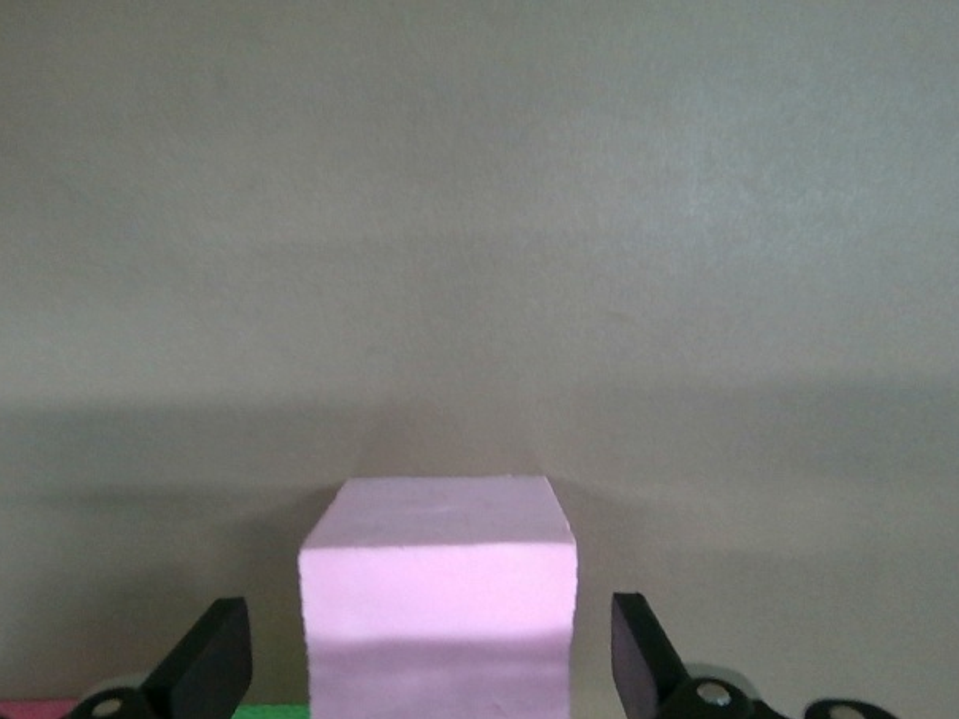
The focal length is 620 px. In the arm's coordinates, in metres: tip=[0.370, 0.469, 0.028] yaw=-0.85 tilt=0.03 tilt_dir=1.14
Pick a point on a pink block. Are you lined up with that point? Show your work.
Pink block: pixel (437, 627)
Where the gripper would land: (431, 606)
Gap right in the image ≈ 0.004 m
Gap up in the image ≈ 0.011 m (measured parallel to the ground, though from here the point appears below the landing spot)
Image right, in the arm's axes = (cos(yaw), sin(yaw)) = (cos(-0.85), sin(-0.85)) = (0.660, -0.751)
Image up, in the arm's axes = (-sin(yaw), cos(yaw)) = (0.751, 0.660)
Move = gap right × image right + gap up × image up = 0.004 × (0.660, -0.751) + 0.011 × (0.751, 0.660) = (0.011, 0.004) m
New position = tip + move = (0.370, 0.469) + (0.011, 0.004) = (0.381, 0.473) m
Length of the move = √(0.011² + 0.004²) = 0.012 m
Lined up (within 0.02 m)? 0.012 < 0.02, so yes
